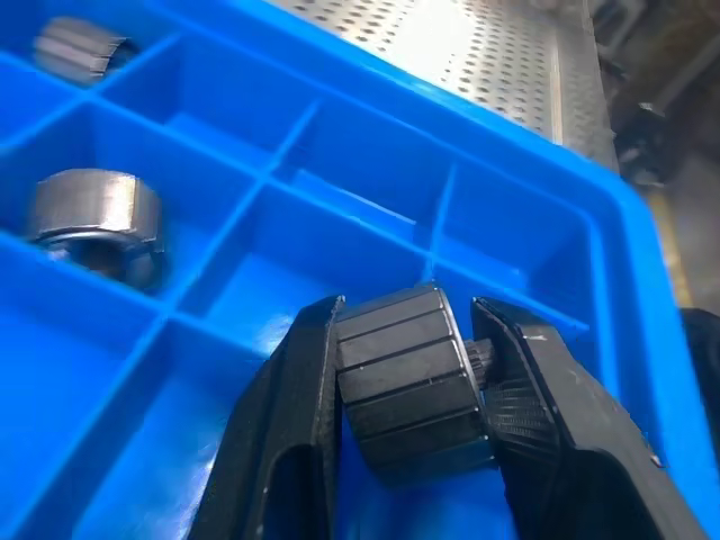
Operator: Could you work out the distance between the roller at (411, 384) and the spot at pixel (30, 295)?
Robot: Approximately 3.9 in.
Operator: Could you work out the distance between the spot at pixel (539, 345) and the spot at pixel (251, 322)?
Robot: Approximately 3.5 in.
Operator: Could you work out the distance between the spot at pixel (311, 406) and the spot at pixel (372, 140)?
Robot: Approximately 4.7 in.
Operator: Could you work out the distance between the spot at pixel (186, 365) and the spot at pixel (140, 25)?
Robot: Approximately 4.9 in.
Operator: is the spot at pixel (30, 295) nearer to camera compared to the roller at (411, 384)
Robot: no
